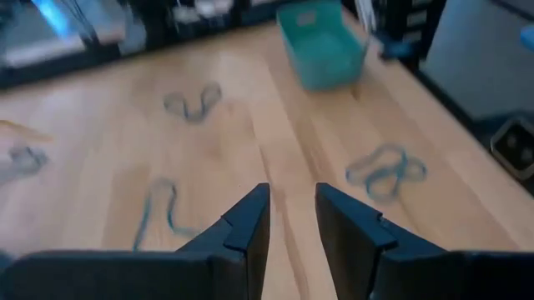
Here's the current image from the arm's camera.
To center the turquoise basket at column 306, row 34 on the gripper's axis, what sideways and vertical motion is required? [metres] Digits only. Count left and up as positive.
-0.052, 0.088
